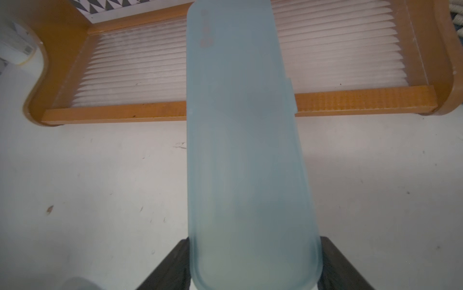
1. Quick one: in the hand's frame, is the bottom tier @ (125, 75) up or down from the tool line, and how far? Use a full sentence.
For the arm to point straight at the bottom tier @ (125, 75), its up/down shift in the gripper's own frame is 2.9 inches up.
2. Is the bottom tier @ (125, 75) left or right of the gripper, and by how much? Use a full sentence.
The horizontal offset in the image from the tool tip to the bottom tier @ (125, 75) is 6.9 inches to the left.
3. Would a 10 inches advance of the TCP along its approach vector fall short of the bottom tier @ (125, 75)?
no
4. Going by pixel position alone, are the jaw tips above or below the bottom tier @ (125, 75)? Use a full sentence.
The jaw tips appear below the bottom tier @ (125, 75) in the picture.
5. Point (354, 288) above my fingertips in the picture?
No.
